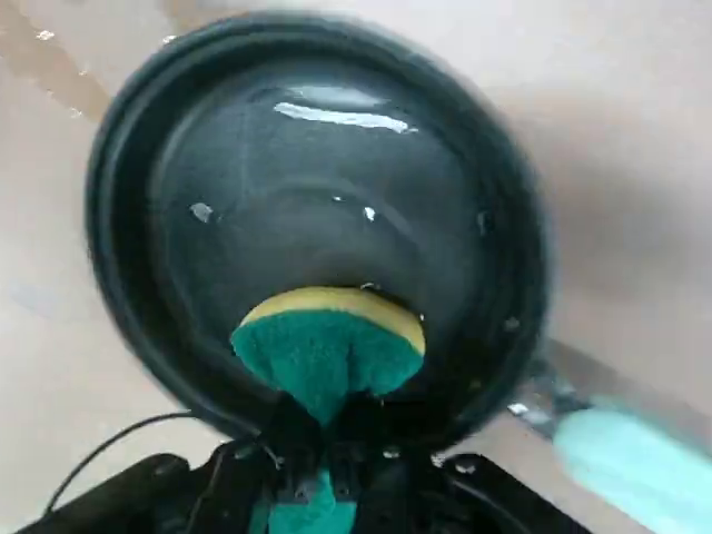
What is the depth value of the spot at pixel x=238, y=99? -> roughly 149mm
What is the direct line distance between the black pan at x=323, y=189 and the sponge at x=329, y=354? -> roughly 60mm
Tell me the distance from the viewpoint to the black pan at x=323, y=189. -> roughly 156mm
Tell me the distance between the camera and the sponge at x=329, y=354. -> roughly 133mm
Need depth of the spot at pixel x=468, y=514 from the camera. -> roughly 92mm
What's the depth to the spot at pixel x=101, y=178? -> roughly 152mm
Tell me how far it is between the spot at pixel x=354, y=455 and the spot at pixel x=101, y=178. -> roughly 129mm
